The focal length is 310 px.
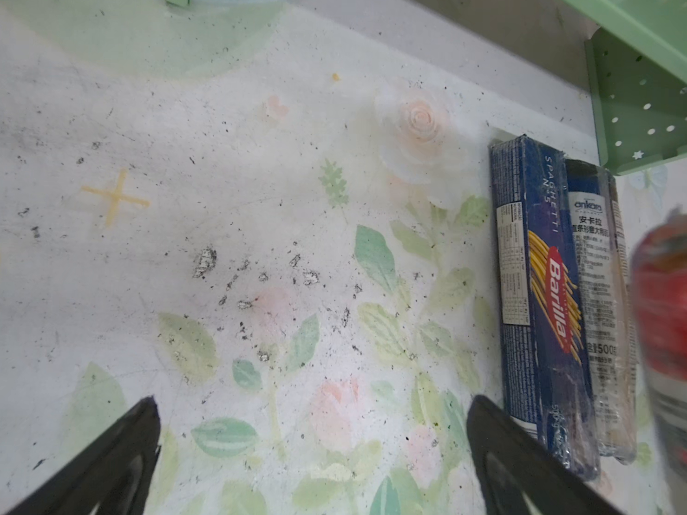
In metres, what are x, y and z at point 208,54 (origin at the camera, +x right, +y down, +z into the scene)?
(-0.088, -0.123, 0.189)

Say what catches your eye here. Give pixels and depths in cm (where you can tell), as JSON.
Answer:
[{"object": "clear white-label packet", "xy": [599, 283]}, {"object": "Barilla packet", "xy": [541, 298], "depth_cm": 27.1}]

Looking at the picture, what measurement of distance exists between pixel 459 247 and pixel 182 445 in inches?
9.09

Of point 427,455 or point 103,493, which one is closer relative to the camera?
point 103,493

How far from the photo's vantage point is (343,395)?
0.207 m

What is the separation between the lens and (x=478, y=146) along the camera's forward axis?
11.46 inches

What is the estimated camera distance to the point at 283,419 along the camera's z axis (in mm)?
189

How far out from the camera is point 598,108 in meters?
0.391

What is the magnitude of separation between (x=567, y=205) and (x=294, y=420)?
297mm

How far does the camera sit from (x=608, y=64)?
400 mm

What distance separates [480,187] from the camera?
288mm

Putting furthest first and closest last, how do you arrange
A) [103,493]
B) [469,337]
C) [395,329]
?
[469,337] → [395,329] → [103,493]

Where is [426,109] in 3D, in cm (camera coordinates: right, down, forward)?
(6.9, -11.9, 26.7)

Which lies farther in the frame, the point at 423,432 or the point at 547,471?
the point at 423,432

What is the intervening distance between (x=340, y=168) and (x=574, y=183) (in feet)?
0.855

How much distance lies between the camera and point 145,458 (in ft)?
0.279

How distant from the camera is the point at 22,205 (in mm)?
140

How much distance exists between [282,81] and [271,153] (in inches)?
2.01
